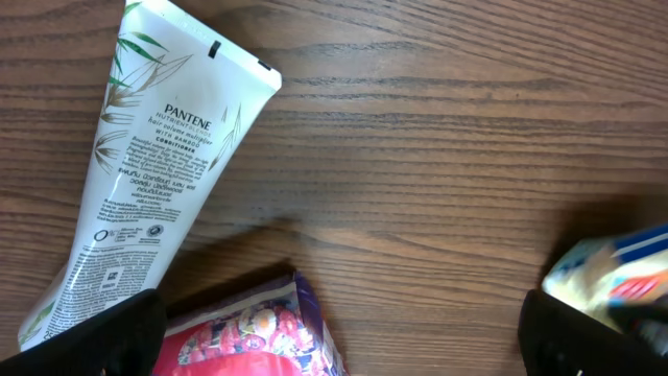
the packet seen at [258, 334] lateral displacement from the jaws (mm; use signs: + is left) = +40
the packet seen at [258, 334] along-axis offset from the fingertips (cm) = 5.6
